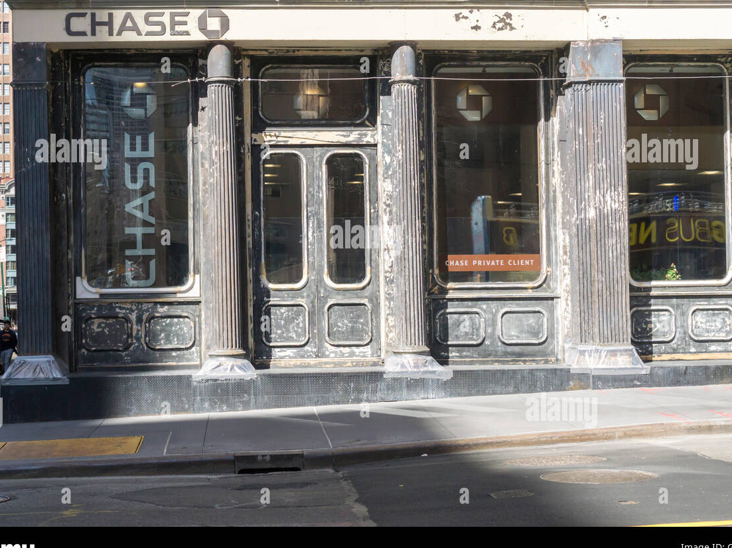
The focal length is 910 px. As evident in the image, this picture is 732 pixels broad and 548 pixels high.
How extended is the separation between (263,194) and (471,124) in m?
3.42

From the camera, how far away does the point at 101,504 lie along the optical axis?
7992 mm

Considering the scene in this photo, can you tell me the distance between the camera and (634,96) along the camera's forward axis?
14.4 m

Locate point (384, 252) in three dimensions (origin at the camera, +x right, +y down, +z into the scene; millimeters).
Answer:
(283, -323, 13803)

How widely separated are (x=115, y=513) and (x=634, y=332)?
30.1 ft

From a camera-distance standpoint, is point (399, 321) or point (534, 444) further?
point (399, 321)

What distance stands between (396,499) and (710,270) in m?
8.68

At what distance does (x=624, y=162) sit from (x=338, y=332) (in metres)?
5.04

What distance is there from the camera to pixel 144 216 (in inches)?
537

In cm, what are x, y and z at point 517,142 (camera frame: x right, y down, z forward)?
(239, -207, 1425)

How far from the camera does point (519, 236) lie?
14.2 m

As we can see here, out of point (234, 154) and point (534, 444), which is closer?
point (534, 444)

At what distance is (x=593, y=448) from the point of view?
10.0 meters

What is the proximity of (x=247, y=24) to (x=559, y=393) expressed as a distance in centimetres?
716

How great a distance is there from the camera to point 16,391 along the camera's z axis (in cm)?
1285

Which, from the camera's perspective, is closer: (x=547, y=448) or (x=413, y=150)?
(x=547, y=448)

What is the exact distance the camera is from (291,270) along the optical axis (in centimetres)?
1384

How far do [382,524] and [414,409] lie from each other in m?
5.99

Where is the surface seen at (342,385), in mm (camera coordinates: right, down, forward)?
(-343, 1658, 13424)

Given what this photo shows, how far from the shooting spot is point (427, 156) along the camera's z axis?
1392cm

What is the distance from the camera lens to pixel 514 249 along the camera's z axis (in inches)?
557
